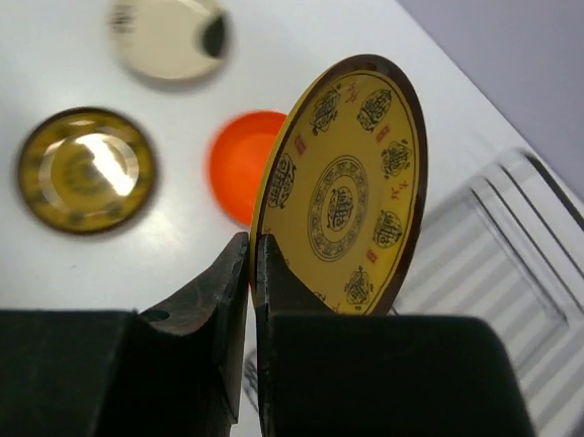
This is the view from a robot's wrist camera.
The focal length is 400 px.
Is the amber-yellow plate at (86, 168)'s width under 0.33 m? (Y/N)
Y
